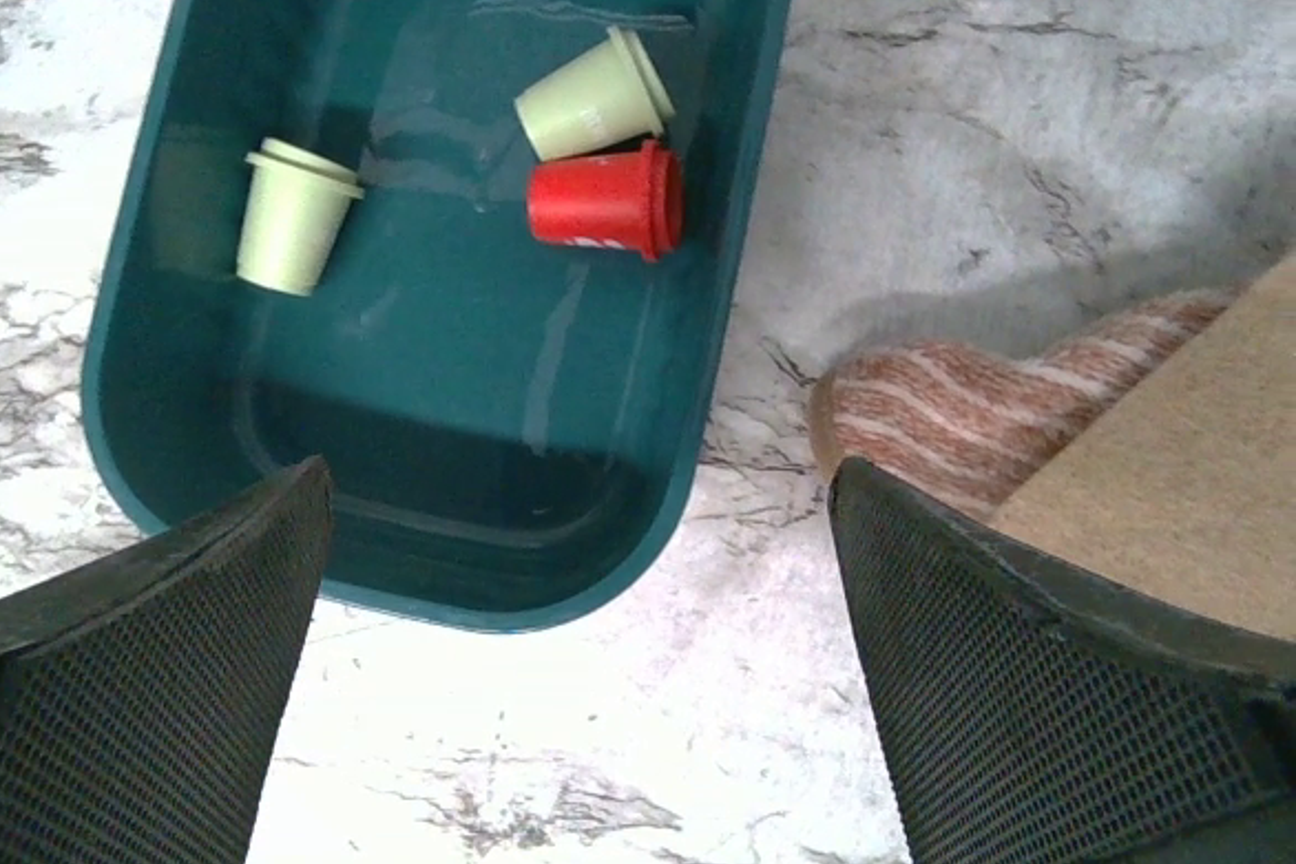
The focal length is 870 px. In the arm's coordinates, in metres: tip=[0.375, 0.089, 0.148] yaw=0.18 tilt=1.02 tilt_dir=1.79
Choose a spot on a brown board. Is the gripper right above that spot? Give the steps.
Brown board: at (1186, 469)
Going straight down, the gripper lands at: (602, 497)
Error right in the picture ≈ 0.156 m
Error up in the picture ≈ 0.005 m
Picture right, in the arm's axes = (cos(yaw), sin(yaw)) = (cos(0.18), sin(0.18)) = (0.984, 0.179)
Picture up, in the arm's axes = (-sin(yaw), cos(yaw)) = (-0.179, 0.984)
Move = error right × picture right + error up × picture up = 0.156 × (0.984, 0.179) + 0.005 × (-0.179, 0.984) = (0.153, 0.033) m
Target = tip + move = (0.375, 0.089) + (0.153, 0.033) = (0.528, 0.122) m
Length of the move = √(0.153² + 0.033²) = 0.157 m
Lined up (within 0.02 m)? 0.157 ≥ 0.02, so no
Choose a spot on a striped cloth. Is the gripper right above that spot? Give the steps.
Striped cloth: at (987, 412)
Going straight down, the gripper lands at: (602, 497)
Error right in the picture ≈ 0.113 m
Error up in the picture ≈ 0.023 m
Picture right, in the arm's axes = (cos(yaw), sin(yaw)) = (cos(0.18), sin(0.18)) = (0.984, 0.179)
Picture up, in the arm's axes = (-sin(yaw), cos(yaw)) = (-0.179, 0.984)
Move = error right × picture right + error up × picture up = 0.113 × (0.984, 0.179) + 0.023 × (-0.179, 0.984) = (0.107, 0.043) m
Target = tip + move = (0.375, 0.089) + (0.107, 0.043) = (0.482, 0.132) m
Length of the move = √(0.107² + 0.043²) = 0.115 m
Lined up (within 0.02 m)? 0.115 ≥ 0.02, so no
